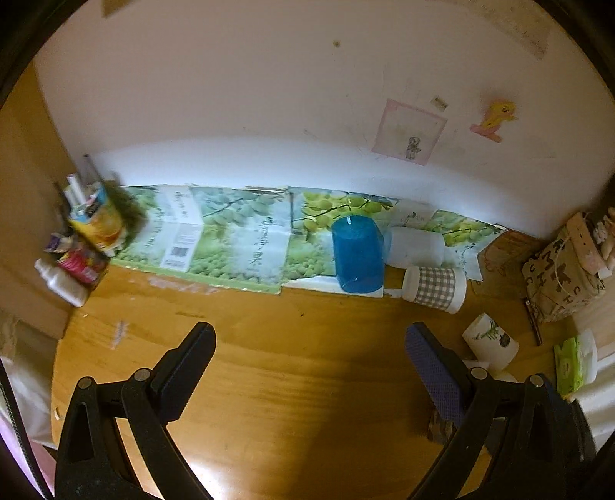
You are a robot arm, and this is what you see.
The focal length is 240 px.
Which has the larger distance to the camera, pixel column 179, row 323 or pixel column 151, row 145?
pixel column 179, row 323

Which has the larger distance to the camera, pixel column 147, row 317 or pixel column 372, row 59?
pixel column 147, row 317

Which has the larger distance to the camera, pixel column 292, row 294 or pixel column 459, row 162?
pixel column 292, row 294

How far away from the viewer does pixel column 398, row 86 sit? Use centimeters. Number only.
17.3

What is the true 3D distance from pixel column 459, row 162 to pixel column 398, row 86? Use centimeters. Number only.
12.5

